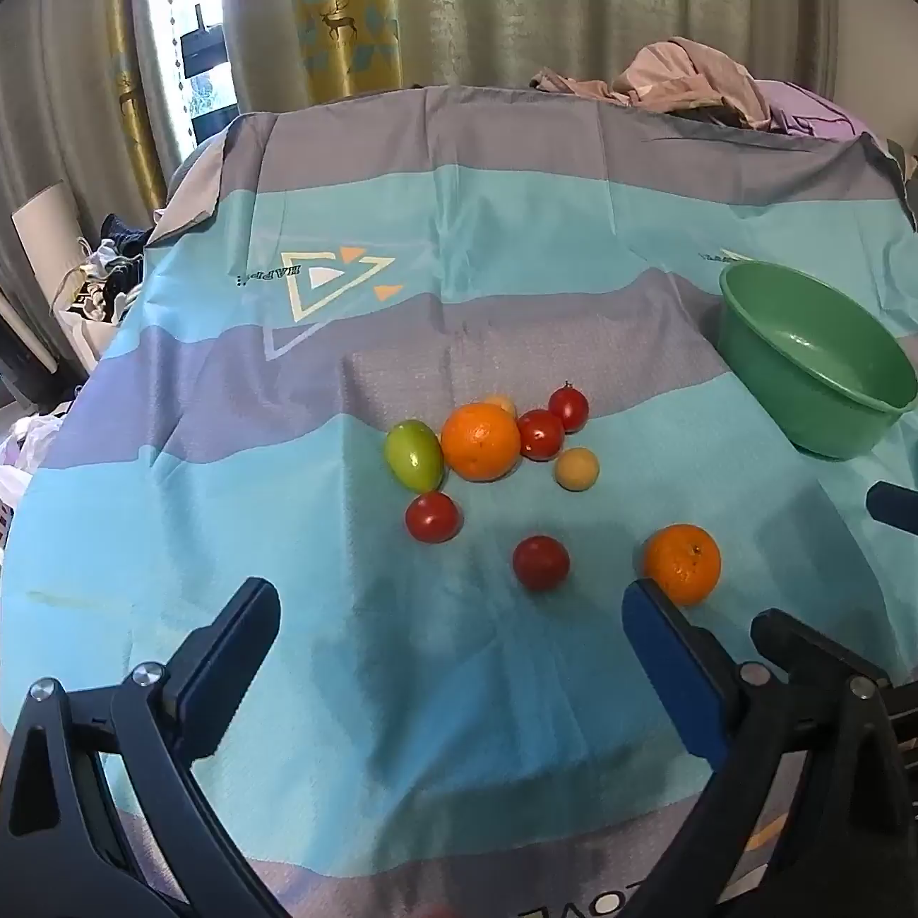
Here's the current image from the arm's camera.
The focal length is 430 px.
The tan round fruit at <578, 467> measures 1 in across.
The dark red tomato at <539, 556> measures 1 in across.
The green fruit at <413, 454> lies at roughly 10 in from the camera.
